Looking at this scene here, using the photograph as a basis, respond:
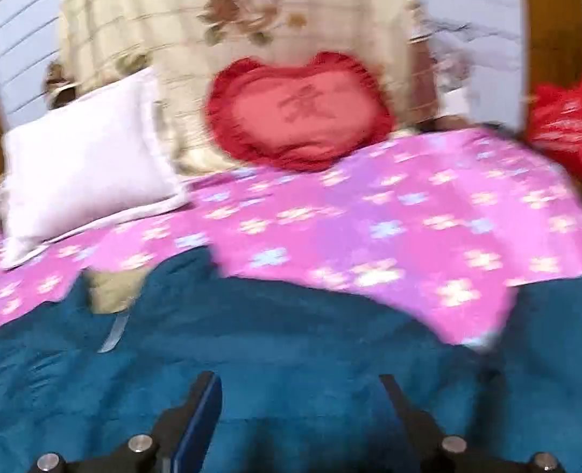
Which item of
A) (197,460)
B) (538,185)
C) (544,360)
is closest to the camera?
(197,460)

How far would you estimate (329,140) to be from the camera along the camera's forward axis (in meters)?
0.72

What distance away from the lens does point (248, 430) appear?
0.17 metres

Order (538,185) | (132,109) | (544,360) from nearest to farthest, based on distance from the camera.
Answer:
(544,360), (538,185), (132,109)

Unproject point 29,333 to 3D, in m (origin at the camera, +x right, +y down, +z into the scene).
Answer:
(-0.281, 0.089, 0.259)

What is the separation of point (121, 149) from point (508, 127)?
113.8cm

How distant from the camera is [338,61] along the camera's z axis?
782 mm

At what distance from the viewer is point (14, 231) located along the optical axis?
504 millimetres

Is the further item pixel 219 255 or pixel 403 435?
pixel 219 255

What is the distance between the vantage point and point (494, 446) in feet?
0.32

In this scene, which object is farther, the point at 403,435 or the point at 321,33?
the point at 321,33

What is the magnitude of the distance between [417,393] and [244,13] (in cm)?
85.3

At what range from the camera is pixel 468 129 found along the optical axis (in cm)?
73.0

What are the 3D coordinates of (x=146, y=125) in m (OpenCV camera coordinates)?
(-0.308, -0.251, 0.640)

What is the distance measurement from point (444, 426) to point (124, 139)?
695mm

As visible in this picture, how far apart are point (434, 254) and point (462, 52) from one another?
822 mm

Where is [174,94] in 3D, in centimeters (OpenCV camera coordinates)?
(-28.2, -36.2, 73.0)

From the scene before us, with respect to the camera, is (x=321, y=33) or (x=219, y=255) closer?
(x=219, y=255)

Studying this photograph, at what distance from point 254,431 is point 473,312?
22.7 centimetres

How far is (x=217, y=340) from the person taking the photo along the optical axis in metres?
0.24

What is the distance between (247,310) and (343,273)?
0.415 feet

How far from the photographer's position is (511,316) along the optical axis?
16.7cm

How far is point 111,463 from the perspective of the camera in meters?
0.06
